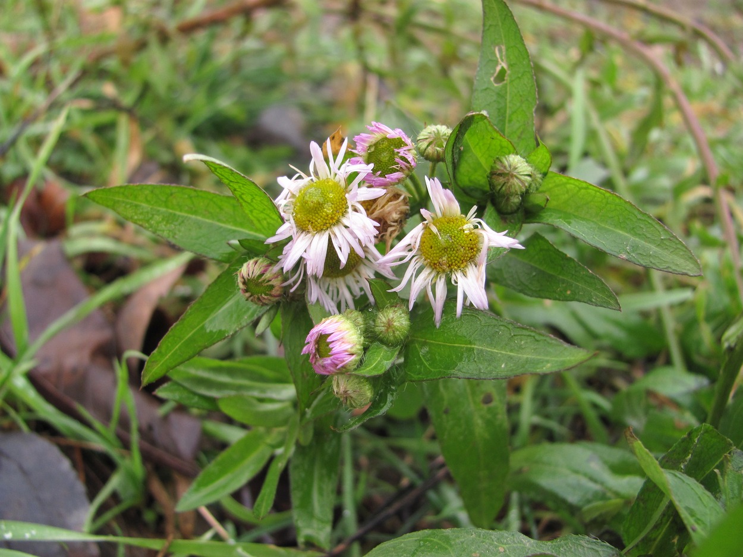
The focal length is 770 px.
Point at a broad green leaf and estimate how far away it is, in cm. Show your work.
Pixel: (481, 348)
Edges: (408, 343), (591, 355)
Span in pixels = √((591 - 408)² + (355 - 343)²) = 183 px
True span ≈ 2.3 cm
Distance = focal length · true span / span in pixels = 770 · 2.3 / 183 = 9.7 cm
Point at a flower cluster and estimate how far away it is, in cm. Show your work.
Pixel: (353, 235)
Edges: (255, 302), (493, 170)
Span in pixels = √((493 - 255)² + (302 - 170)²) = 272 px
True span ≈ 3.6 cm
Distance = focal length · true span / span in pixels = 770 · 3.6 / 272 = 10.2 cm
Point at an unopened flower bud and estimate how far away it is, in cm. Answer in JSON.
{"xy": [334, 345], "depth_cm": 9.7}
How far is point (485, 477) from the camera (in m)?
0.12
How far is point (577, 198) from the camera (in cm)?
10.6
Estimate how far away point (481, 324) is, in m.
0.10
